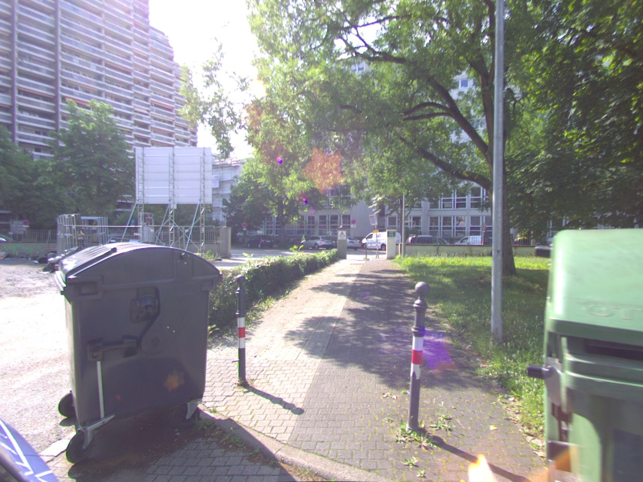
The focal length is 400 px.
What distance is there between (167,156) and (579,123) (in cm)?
2469

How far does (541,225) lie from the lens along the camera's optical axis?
397 inches

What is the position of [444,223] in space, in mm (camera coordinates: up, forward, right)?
(2352, 53926, 16713)

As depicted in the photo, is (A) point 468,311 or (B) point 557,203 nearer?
(A) point 468,311

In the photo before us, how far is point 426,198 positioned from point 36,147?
6932 centimetres

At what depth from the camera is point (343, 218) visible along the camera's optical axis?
52.5m

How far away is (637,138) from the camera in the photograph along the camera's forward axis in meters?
12.9

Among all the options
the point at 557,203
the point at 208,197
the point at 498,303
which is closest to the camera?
the point at 498,303

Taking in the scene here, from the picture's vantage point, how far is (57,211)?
5214cm

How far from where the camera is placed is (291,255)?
149 feet

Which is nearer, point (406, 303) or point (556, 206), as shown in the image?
point (406, 303)

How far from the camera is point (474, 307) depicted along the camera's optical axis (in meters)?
8.02

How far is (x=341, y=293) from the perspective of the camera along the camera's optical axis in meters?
10.4

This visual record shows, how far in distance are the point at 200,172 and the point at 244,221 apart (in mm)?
24787

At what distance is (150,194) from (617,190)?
23.8 m

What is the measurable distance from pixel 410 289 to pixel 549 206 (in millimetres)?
6624

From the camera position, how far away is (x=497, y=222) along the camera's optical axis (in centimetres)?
5036

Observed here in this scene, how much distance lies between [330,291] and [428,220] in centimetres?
4485

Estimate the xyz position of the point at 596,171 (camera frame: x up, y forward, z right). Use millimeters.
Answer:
(2179, 12802, 8894)

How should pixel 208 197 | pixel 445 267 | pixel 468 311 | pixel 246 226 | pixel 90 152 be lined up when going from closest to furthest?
pixel 468 311 → pixel 445 267 → pixel 208 197 → pixel 90 152 → pixel 246 226

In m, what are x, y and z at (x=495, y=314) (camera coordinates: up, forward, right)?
(-1.31, 7.28, 3.18)

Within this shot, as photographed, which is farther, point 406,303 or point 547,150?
point 547,150

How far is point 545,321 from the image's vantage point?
654 cm
